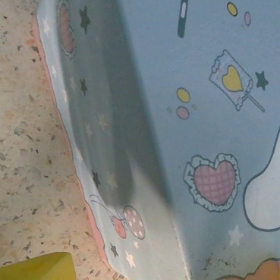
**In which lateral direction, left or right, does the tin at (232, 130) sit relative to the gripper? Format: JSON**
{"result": "right"}

